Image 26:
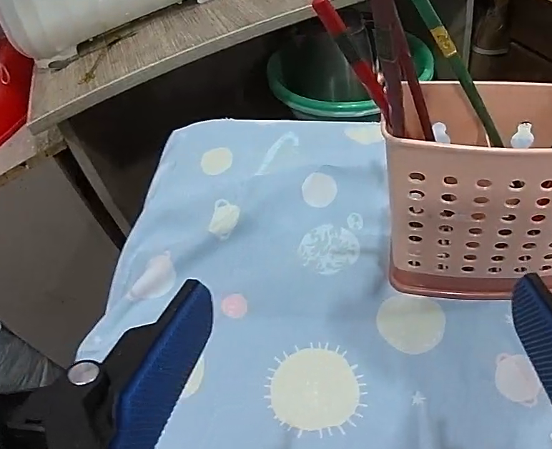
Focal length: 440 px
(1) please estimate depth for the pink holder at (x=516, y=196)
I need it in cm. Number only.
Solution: 22.0
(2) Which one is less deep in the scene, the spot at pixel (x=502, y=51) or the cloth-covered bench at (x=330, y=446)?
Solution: cloth-covered bench at (x=330, y=446)
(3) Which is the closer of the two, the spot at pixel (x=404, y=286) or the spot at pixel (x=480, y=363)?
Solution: spot at pixel (x=480, y=363)
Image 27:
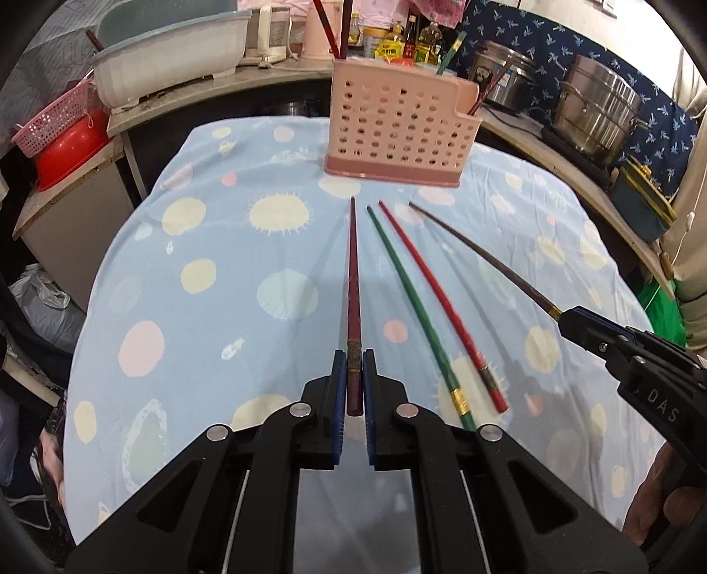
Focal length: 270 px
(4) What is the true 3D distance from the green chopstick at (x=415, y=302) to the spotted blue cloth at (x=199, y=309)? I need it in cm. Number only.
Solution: 17.4
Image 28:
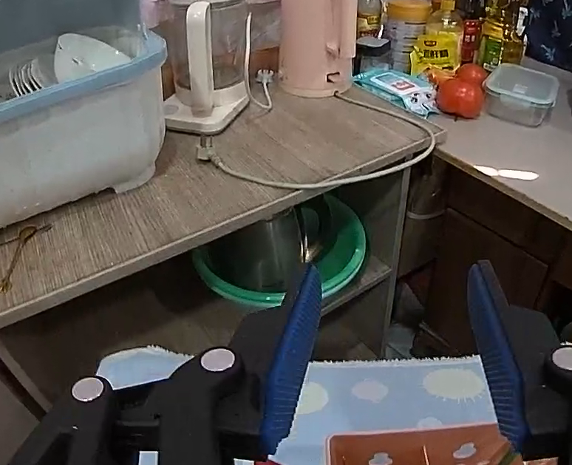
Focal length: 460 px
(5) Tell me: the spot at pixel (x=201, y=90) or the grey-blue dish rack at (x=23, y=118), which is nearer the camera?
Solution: grey-blue dish rack at (x=23, y=118)
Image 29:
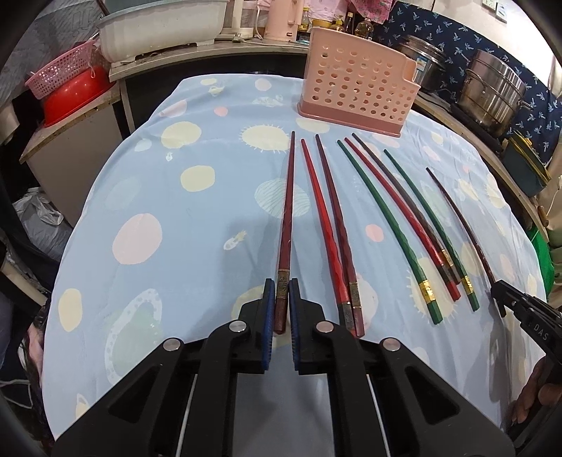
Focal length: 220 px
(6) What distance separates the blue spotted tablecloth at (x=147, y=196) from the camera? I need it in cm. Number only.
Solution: 16.9
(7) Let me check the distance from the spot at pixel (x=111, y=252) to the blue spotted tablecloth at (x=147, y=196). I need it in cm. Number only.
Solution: 6.2
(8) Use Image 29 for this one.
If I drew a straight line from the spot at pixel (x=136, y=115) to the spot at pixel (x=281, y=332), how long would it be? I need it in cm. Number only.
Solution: 65.6
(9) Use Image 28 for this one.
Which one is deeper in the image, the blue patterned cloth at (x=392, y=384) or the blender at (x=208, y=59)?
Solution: blender
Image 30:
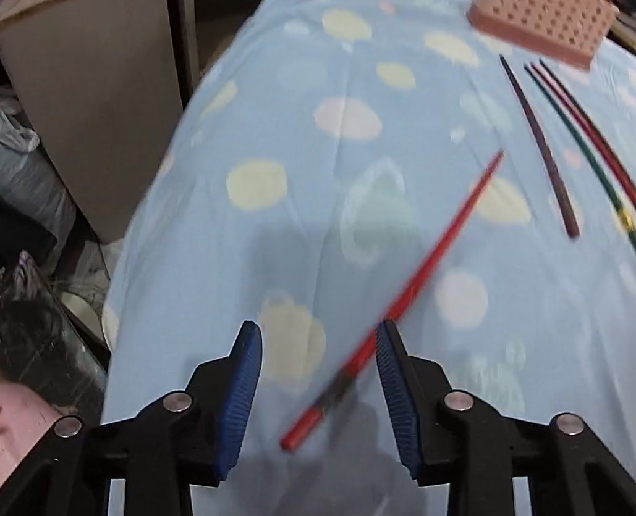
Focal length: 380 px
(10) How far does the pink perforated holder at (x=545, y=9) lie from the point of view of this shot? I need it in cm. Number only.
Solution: 32.2
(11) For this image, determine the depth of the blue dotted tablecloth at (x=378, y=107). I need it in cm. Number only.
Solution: 25.7
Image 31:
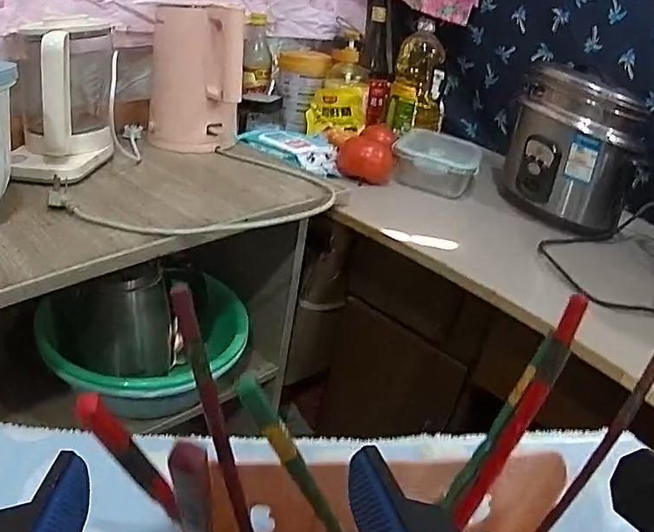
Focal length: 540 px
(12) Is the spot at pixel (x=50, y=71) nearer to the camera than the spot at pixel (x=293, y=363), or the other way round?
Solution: spot at pixel (x=50, y=71)
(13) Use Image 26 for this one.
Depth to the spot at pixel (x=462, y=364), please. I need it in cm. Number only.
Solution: 27.4
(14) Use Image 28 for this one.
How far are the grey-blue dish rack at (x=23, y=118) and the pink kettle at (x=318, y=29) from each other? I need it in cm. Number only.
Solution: 53.2
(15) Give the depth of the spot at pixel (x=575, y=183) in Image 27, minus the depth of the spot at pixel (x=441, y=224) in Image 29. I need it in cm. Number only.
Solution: 25.5
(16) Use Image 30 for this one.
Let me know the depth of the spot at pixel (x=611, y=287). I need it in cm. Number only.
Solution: 20.2
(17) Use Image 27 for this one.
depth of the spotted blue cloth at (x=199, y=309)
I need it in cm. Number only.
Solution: 18.8
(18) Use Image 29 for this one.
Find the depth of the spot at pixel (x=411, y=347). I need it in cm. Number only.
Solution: 12.2
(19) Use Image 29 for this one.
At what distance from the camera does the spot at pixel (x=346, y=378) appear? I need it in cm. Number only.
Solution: 4.6
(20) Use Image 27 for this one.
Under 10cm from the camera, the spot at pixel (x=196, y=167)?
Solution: No
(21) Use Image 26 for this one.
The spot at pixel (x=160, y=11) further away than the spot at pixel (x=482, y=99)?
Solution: Yes
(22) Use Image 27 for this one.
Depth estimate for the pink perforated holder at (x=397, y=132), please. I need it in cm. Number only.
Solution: 27.4
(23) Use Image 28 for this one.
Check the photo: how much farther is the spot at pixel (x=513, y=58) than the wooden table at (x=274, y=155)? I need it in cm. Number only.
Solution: 22.1
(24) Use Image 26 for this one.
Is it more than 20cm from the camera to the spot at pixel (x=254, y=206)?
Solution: Yes
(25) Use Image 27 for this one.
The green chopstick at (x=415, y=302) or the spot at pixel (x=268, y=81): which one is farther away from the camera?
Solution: spot at pixel (x=268, y=81)
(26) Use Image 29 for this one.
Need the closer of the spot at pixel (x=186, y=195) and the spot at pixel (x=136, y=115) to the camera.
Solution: spot at pixel (x=186, y=195)
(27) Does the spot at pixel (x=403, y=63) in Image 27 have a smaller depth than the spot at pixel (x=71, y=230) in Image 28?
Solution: No
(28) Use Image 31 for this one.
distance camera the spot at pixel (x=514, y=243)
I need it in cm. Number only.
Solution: 78.6
